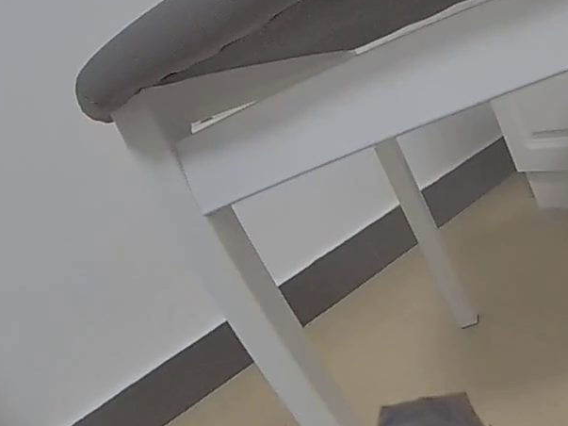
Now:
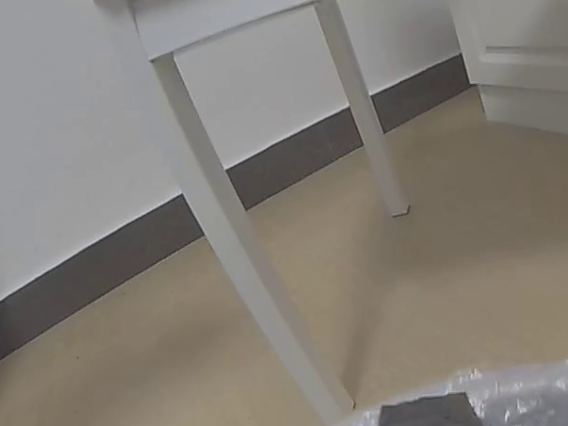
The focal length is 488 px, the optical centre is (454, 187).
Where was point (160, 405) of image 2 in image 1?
out of view
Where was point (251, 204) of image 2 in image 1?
[306, 319]
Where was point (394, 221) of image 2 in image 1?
[465, 333]
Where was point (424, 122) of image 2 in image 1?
[473, 214]
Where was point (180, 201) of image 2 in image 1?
[225, 328]
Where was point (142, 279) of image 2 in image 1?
[193, 414]
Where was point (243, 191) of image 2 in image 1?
[297, 307]
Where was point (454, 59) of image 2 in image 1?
[497, 145]
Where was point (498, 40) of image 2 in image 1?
[546, 123]
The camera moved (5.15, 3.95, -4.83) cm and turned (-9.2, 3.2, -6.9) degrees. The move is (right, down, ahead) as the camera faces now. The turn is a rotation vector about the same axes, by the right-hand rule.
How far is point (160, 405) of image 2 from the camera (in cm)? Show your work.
Same point in image 1: out of view, so can't triangulate
Estimated depth ≈ 49.2 cm
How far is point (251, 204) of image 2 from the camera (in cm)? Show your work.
Same point in image 1: (306, 319)
Lens distortion: too large to triangulate
Estimated depth ≈ 92.8 cm
